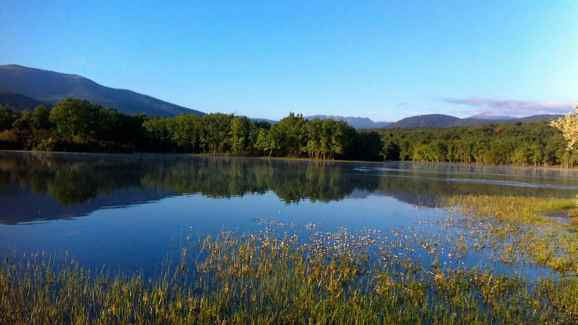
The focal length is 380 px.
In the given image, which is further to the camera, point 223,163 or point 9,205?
point 223,163

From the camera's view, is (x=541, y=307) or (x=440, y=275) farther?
(x=440, y=275)

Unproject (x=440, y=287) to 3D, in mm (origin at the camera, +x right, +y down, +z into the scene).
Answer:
(4172, 3447, 10445)

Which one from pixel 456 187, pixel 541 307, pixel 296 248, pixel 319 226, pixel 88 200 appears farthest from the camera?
pixel 456 187

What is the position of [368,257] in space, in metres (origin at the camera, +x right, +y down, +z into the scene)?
(2.77, 3.33, 13.24)

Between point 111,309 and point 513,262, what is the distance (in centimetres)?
1296

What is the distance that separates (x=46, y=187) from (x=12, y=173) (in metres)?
10.9

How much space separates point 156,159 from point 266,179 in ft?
144

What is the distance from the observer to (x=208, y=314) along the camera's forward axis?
25.8 feet

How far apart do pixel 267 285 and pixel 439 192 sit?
3260cm

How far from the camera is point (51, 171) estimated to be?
38.9 metres

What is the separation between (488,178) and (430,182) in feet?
70.8

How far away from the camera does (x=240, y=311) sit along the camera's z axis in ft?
26.9

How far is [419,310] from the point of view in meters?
8.75

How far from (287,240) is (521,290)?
26.8ft

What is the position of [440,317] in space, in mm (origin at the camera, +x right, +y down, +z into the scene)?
(3385, 3470, 8492)

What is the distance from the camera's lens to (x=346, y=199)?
30.1 m

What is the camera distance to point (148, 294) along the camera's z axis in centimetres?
901

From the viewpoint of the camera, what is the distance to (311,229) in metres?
18.2

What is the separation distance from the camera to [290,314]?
824cm

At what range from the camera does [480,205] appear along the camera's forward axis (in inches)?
1114

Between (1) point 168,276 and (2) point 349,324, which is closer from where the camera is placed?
(2) point 349,324

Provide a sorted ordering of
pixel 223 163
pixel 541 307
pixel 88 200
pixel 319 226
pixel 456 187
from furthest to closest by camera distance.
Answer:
pixel 223 163, pixel 456 187, pixel 88 200, pixel 319 226, pixel 541 307
